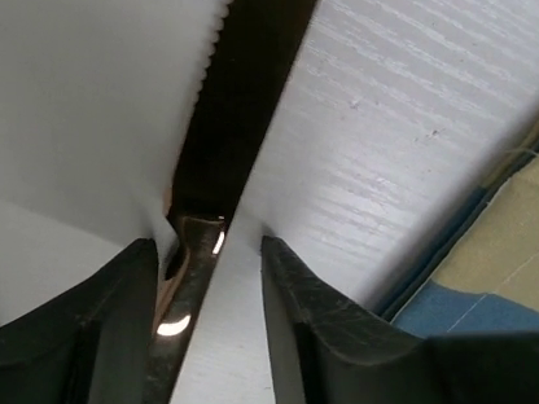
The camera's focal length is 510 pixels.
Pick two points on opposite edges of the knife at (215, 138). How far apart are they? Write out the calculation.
True span ≈ 1.9 cm
Edges: (188, 129), (257, 154)
Span in pixels = √((257 - 188)² + (154 - 129)²) = 73 px
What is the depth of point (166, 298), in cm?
16.1
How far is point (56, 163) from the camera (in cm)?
13.4
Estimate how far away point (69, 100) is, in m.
0.12
